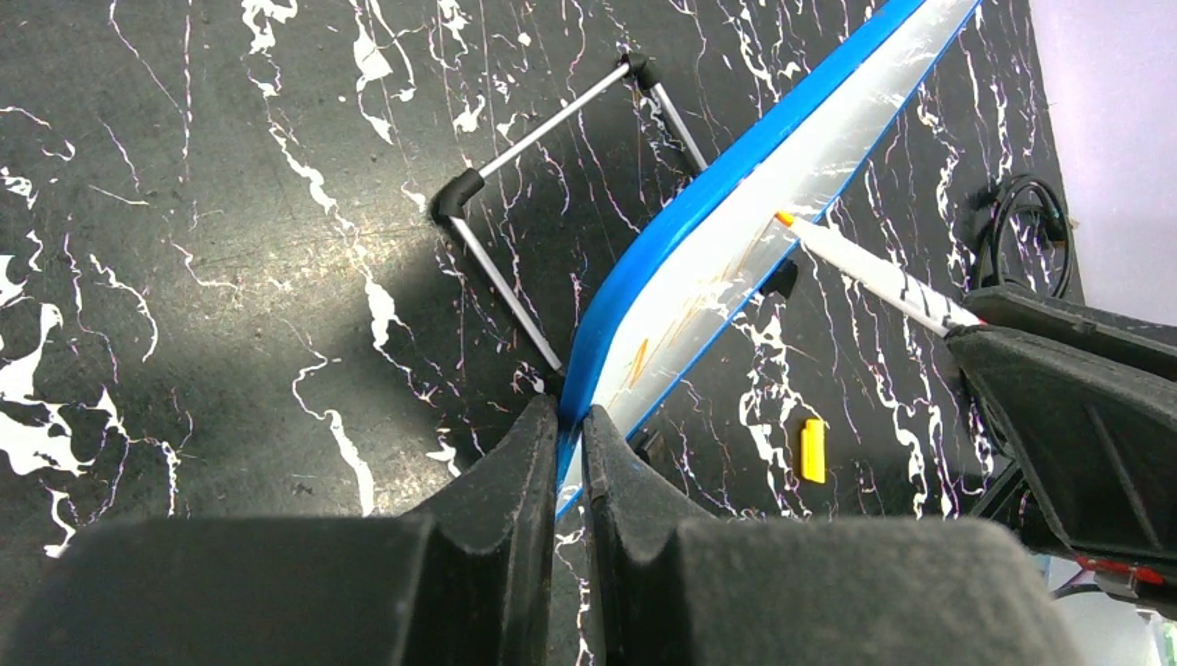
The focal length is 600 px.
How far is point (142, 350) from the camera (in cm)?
21.3
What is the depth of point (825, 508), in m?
0.41
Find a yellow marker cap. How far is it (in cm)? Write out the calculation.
Location: (814, 451)
Opposite edges: (813, 416), (813, 482)
Span in pixels = 482 - 416 = 66 px
Real span ~ 4.3 cm
Depth = focal length * real span / span in pixels = 600 * 4.3 / 66 = 39.1 cm
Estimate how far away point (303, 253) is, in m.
0.24
